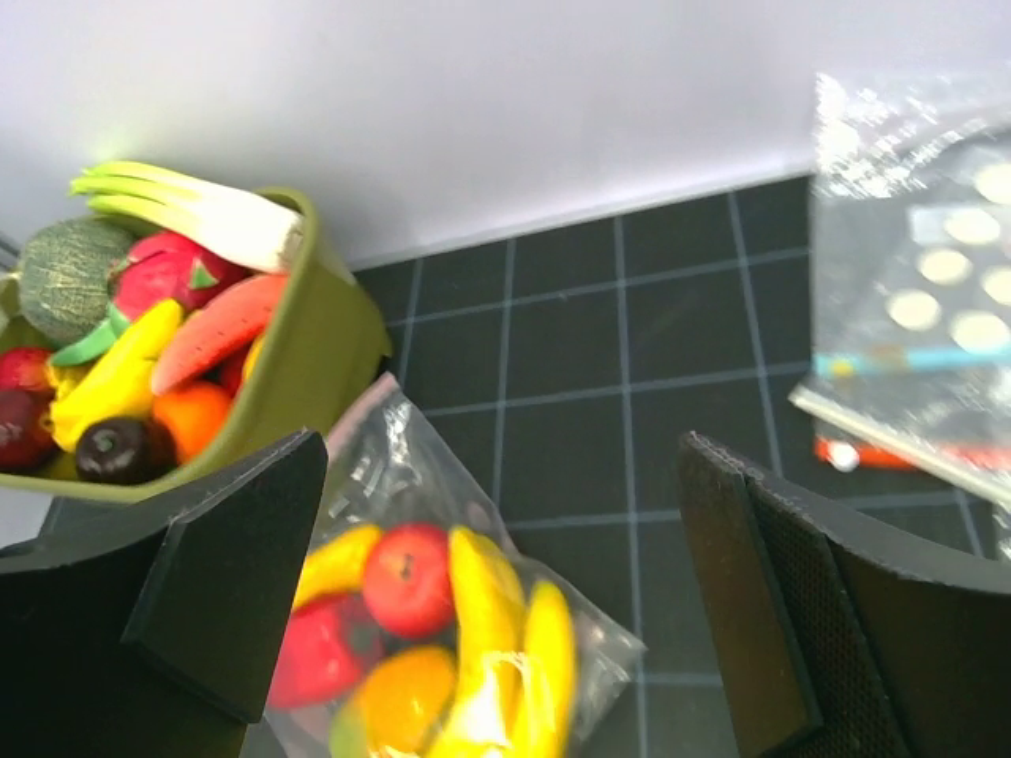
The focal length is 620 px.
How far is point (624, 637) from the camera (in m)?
0.38
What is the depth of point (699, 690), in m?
0.39
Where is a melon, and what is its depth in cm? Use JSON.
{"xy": [68, 259], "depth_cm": 54.2}
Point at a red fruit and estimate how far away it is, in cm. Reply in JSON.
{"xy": [405, 585], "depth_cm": 41.7}
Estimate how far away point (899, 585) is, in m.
0.06
